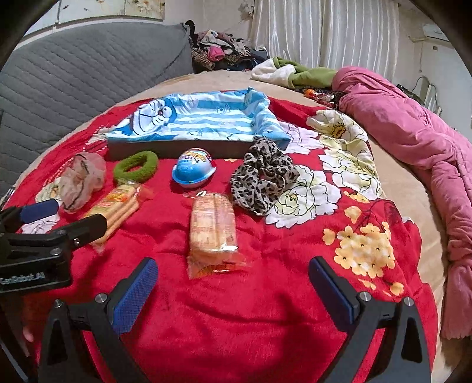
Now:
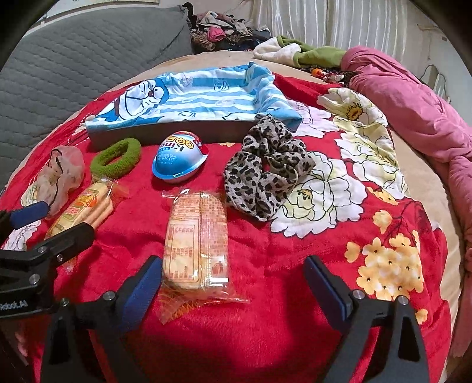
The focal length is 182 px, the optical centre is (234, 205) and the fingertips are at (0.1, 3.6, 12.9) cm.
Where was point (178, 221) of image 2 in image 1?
[199, 210]
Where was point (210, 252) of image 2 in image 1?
[224, 230]
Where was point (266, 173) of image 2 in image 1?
[262, 180]
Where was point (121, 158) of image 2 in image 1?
[142, 167]
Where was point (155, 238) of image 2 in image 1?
[177, 226]
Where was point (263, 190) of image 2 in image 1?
[259, 192]
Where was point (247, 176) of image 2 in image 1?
[247, 182]
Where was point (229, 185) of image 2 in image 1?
[234, 189]
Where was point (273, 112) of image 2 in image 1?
[267, 134]
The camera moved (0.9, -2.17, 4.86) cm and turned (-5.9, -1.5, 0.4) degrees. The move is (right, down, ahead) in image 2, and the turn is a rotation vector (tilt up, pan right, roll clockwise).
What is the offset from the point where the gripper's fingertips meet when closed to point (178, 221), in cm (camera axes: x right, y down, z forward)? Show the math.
Same point in image 1: (199, 210)
Lens distortion: small
Corrected for the turn = (199, 210) rotated by (5.9, 1.5, -0.4) degrees = (204, 191)
Parallax in y = 191 - 221 = -30 px
Pixels from centre = 191 - 205 = -14 px
Depth = (focal length × move down - pixels from centre × move ahead) / parallax = (182 × (-2.17) - (-14) × 4.86) / (-30) = (-394.94 - (-68.04)) / (-30) = -326.9 / (-30) = 10.9 cm
Right of the camera ≈ -3.5 cm
Down from the camera ≈ 1.0 cm
From the fingertips = (right, down, depth) - fingertips = (-3.5, 1.0, 10.9) - (0.1, 3.6, 12.9) = (-3.6, -2.6, -2.0) cm
Between the fingers? no
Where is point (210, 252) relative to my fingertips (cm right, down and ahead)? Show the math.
Same point in image 1: (224, 230)
Lens distortion: small
Corrected for the turn = (224, 230) rotated by (5.9, 1.5, -0.4) degrees = (229, 211)
Parallax in y = 211 - 252 = -41 px
Pixels from centre = 211 - 205 = 6 px
Depth = (focal length × move down - pixels from centre × move ahead) / parallax = (182 × (-2.17) - 6 × 4.86) / (-41) = (-394.94 - 29.16) / (-41) = -424.1 / (-41) = 10.3 cm
Right of the camera = (x - centre x) × depth / focal length = (210 - 234) × 10.3 / 182 = -1.4 cm
Down from the camera = (y - centre y) × depth / focal length = (252 - 205) × 10.3 / 182 = 2.7 cm
From the fingertips = (right, down, depth) - fingertips = (-1.4, 2.7, 10.3) - (0.1, 3.6, 12.9) = (-1.5, -0.9, -2.6) cm
Between the fingers? maybe
